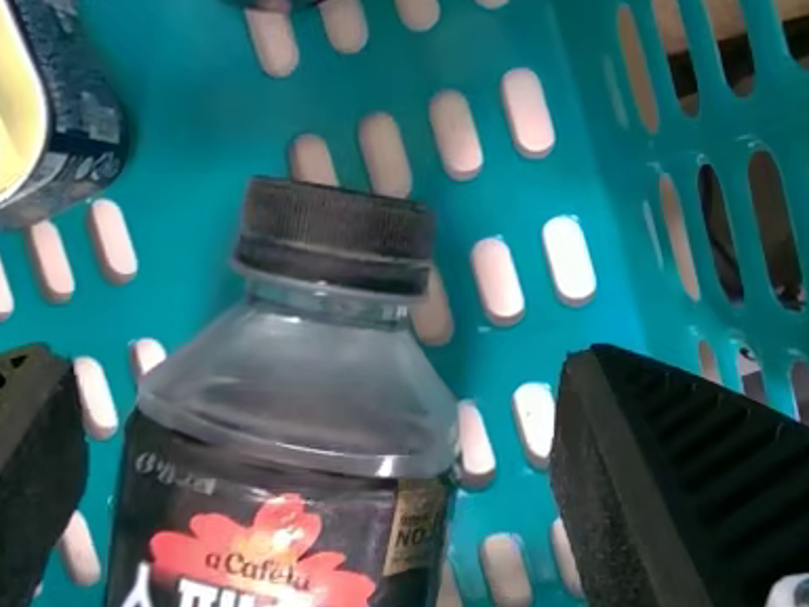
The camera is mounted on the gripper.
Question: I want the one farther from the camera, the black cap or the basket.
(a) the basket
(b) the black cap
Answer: (a)

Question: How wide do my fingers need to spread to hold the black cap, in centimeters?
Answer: 1.8 centimetres

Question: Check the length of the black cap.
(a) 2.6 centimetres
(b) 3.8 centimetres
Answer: (b)

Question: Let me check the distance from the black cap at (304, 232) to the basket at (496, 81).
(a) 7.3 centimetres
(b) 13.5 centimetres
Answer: (a)

